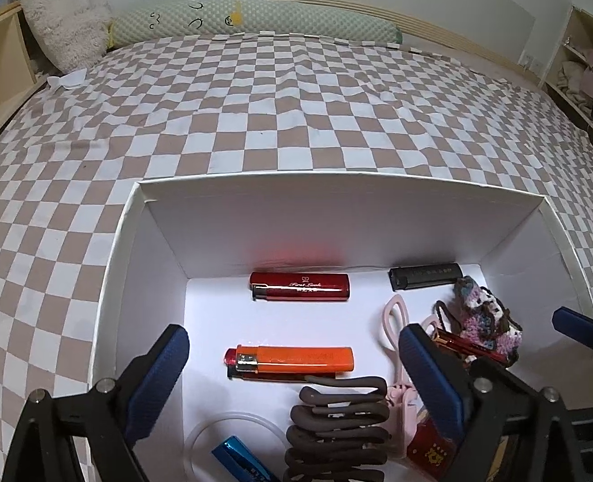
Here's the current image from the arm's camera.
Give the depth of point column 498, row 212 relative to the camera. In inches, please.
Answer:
7.2 inches.
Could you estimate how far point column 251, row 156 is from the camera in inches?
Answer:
12.2 inches.
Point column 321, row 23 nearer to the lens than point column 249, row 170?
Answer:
No.
